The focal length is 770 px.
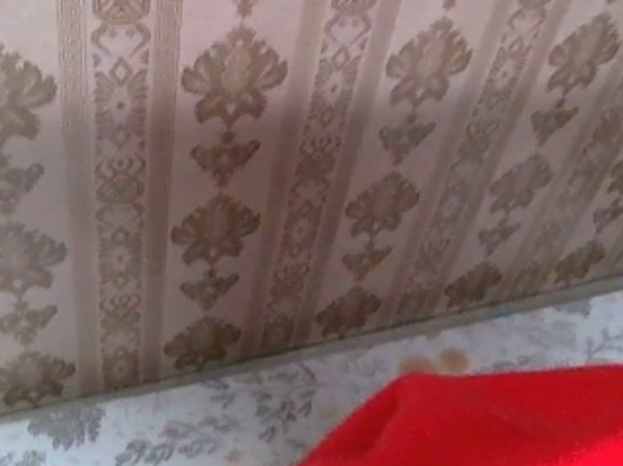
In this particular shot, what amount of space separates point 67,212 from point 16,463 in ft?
0.704

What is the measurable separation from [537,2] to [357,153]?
0.164 m

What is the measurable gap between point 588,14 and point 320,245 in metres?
0.270

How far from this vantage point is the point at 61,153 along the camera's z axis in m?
0.469

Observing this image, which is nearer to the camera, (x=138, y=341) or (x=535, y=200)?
(x=138, y=341)

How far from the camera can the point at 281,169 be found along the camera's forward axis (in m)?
0.549

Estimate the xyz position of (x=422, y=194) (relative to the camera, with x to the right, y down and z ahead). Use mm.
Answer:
(92, -31, 632)

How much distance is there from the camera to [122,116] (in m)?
0.466

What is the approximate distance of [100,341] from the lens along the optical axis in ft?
2.002

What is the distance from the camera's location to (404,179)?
0.611 metres

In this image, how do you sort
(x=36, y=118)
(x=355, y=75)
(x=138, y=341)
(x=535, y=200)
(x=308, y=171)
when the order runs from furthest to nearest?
(x=535, y=200) > (x=138, y=341) > (x=308, y=171) > (x=355, y=75) > (x=36, y=118)

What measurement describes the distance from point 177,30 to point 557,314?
1.731 ft

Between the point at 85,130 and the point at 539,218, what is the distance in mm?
447

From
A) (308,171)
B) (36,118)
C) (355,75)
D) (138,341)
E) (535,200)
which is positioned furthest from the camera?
(535,200)

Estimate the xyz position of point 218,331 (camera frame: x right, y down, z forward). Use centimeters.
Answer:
(-8.0, 8.5, 66.0)

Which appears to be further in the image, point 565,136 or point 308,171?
point 565,136

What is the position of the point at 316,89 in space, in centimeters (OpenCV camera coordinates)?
(0.4, -9.5, 50.8)

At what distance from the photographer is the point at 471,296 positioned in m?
0.785

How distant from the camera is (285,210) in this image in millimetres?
582

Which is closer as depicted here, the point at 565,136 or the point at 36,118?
the point at 36,118

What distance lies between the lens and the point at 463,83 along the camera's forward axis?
55.6cm

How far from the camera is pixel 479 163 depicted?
0.632m

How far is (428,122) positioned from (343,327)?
0.800ft
